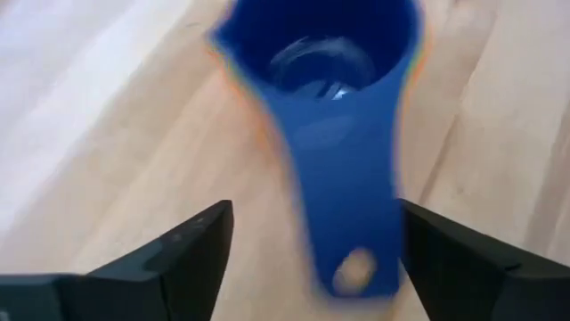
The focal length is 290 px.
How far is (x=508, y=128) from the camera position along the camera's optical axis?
0.505ft

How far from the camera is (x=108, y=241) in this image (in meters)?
0.154

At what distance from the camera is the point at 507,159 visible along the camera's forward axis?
0.148 metres

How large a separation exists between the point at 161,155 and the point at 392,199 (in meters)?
0.132

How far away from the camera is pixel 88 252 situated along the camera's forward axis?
153 millimetres

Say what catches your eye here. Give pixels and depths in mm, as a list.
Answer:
- navy cup (325,61): 153 mm

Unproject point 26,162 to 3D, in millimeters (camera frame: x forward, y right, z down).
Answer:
(177, -162, 0)

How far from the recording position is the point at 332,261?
0.323 ft

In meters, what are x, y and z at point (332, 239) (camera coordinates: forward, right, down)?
(0.098, 0.015, 0.026)

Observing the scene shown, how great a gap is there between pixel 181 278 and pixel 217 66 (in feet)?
0.504

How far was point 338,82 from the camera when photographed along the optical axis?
153mm

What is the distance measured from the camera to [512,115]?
156 mm

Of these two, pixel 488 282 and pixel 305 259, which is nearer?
pixel 488 282

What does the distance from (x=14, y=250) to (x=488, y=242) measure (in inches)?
8.64

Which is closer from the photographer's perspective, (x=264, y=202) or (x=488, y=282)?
(x=488, y=282)

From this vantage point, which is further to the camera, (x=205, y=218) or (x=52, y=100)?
(x=52, y=100)

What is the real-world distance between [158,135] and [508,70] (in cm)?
21.0

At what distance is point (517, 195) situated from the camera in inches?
5.58
